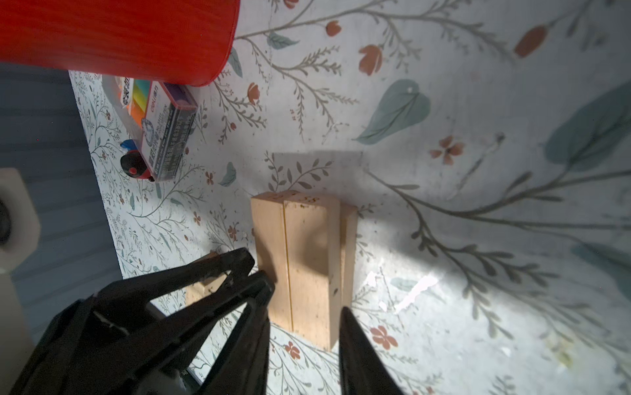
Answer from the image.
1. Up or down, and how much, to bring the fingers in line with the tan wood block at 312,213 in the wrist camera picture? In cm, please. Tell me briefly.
About 3.4 centimeters up.
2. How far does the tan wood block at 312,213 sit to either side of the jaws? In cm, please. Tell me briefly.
Looks like 0.5 centimeters to the right.
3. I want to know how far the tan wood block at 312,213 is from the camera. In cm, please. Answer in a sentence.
Its depth is about 10.1 centimeters.
